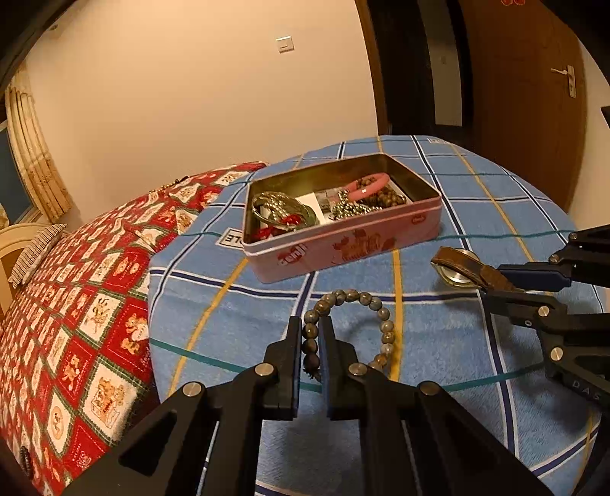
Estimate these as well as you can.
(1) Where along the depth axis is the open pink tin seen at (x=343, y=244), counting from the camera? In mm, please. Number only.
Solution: 207
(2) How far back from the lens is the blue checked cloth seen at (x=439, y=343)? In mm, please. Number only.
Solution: 141
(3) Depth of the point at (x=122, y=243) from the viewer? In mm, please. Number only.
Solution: 368
